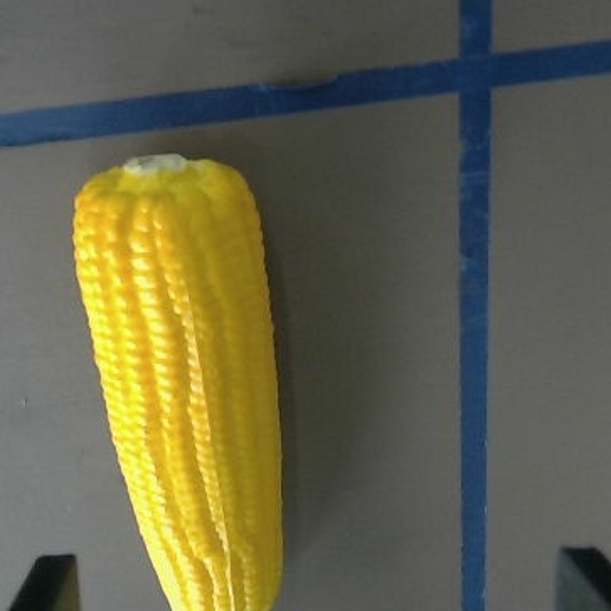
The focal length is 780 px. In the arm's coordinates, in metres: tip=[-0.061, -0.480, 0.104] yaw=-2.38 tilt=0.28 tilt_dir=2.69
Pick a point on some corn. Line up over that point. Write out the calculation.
Corn: pixel (169, 249)
Spot straight below the gripper: (269, 408)
Error right in the picture ≈ -0.027 m
Error up in the picture ≈ 0.052 m
Picture right, in the arm's axes = (cos(yaw), sin(yaw)) = (cos(-2.38), sin(-2.38)) = (-0.724, -0.690)
Picture up, in the arm's axes = (-sin(yaw), cos(yaw)) = (0.690, -0.724)
Move = error right · picture right + error up · picture up = -0.027 · (-0.724, -0.690) + 0.052 · (0.690, -0.724) = (0.055, -0.019) m
New position = tip + move = (-0.061, -0.480) + (0.055, -0.019) = (-0.006, -0.499) m
Length of the move = √(0.055² + (-0.019)²) = 0.058 m
Already lined up (within 0.02 m)? 0.058 ≥ 0.02, so no
